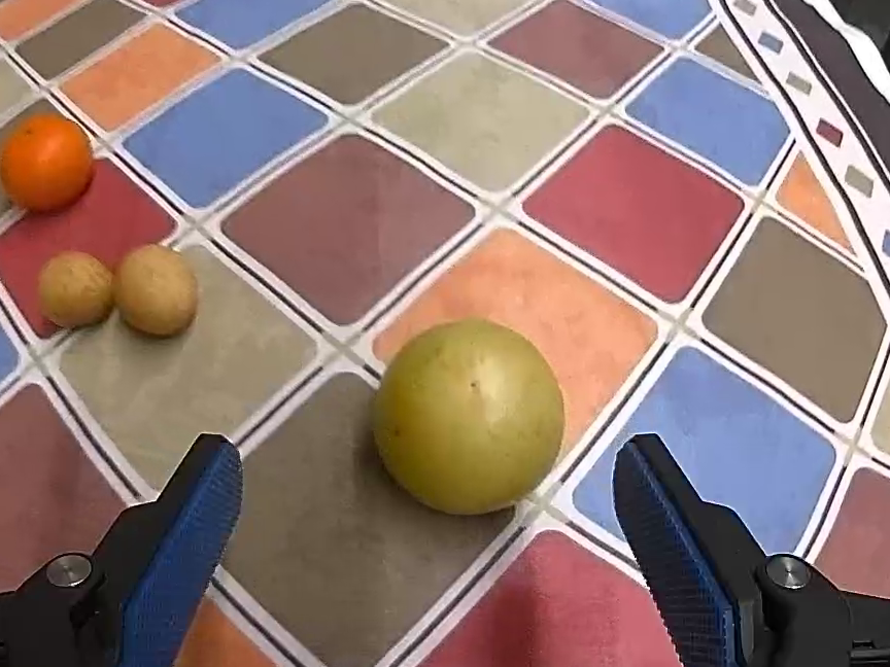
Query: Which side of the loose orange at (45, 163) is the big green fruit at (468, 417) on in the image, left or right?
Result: right
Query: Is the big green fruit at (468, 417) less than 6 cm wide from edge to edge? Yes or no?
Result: yes
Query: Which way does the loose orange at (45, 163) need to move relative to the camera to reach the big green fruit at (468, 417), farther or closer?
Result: closer
